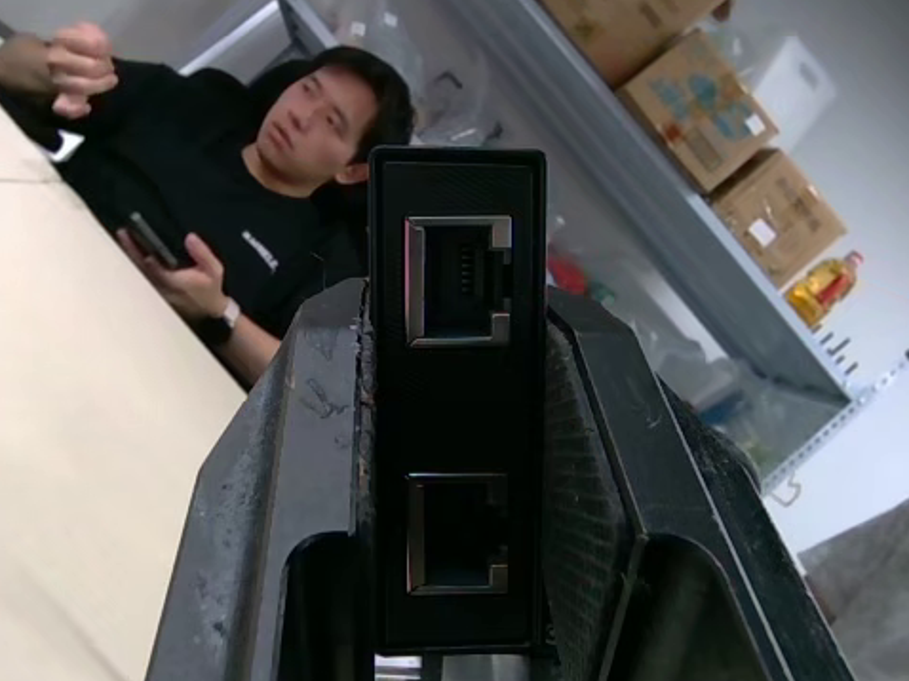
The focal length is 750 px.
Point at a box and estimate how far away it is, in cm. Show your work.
Position in the image: (457, 402)
Endpoints: (452, 148), (460, 654)
Size in pixels = √((460 − 452)² + (654 − 148)²) = 506 px
Actual size ≈ 5.7 cm
Depth = focal length × actual size / size in pixels = 750 × 5.7 / 506 = 8.4 cm
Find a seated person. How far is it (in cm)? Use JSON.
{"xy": [267, 200], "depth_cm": 108.8}
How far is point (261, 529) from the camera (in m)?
0.060
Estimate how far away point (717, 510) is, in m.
0.061
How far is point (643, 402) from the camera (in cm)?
6.9
